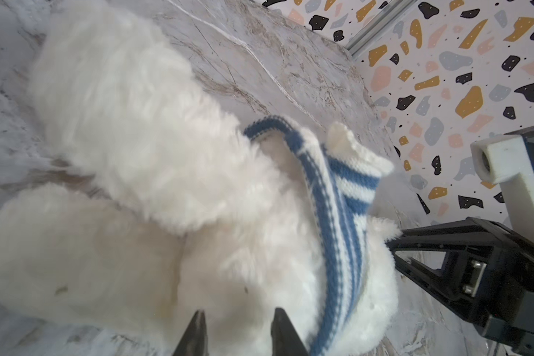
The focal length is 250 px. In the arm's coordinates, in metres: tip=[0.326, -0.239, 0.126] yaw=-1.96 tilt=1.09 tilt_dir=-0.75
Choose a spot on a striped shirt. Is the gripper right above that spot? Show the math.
Striped shirt: at (338, 228)
Spot straight below the gripper: (147, 332)
Gap right in the picture ≈ 0.032 m
Gap up in the picture ≈ 0.034 m
Picture right, in the arm's axes = (cos(yaw), sin(yaw)) = (cos(-1.96), sin(-1.96)) = (-0.379, -0.925)
Picture up, in the arm's axes = (-sin(yaw), cos(yaw)) = (0.925, -0.379)
Move = gap right · picture right + gap up · picture up = 0.032 · (-0.379, -0.925) + 0.034 · (0.925, -0.379) = (0.019, -0.042) m
Target = tip + move = (0.326, -0.239) + (0.019, -0.042) = (0.345, -0.281) m
Distance to move = √(0.019² + (-0.042)²) = 0.046 m
Lined up (within 0.02 m)? 0.046 ≥ 0.02, so no
